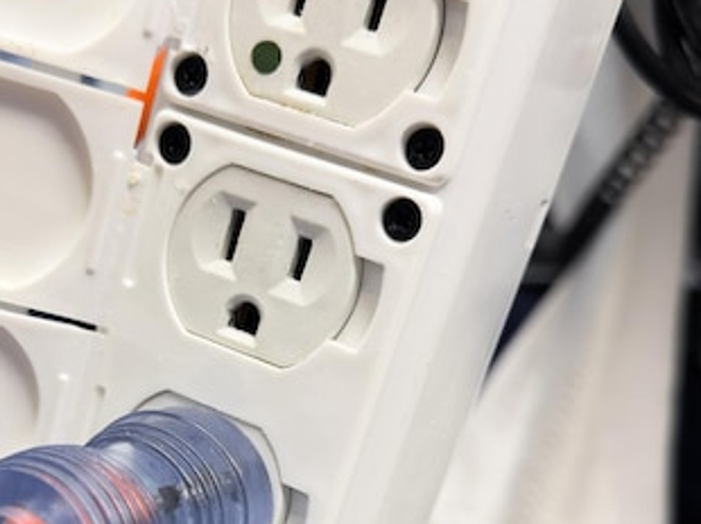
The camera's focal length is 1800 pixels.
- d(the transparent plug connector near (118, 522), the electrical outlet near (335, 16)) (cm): 8.0
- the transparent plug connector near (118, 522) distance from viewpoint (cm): 23.5
